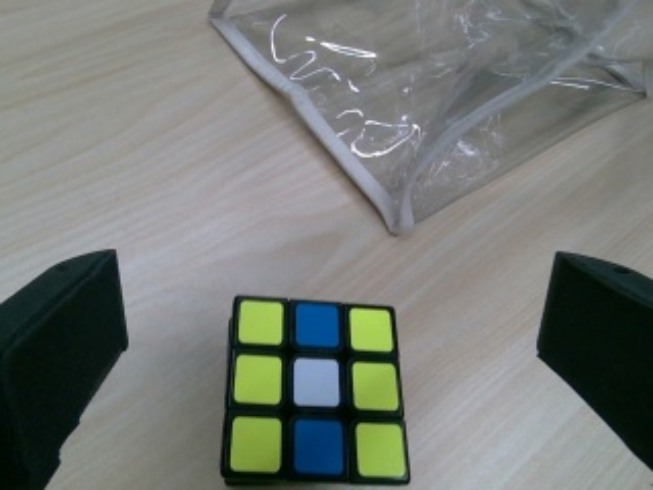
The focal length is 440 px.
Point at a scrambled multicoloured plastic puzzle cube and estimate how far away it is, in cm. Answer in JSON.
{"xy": [315, 429], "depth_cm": 13.2}
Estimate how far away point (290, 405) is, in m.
0.135
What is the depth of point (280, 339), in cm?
14.4
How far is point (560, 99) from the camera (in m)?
0.310
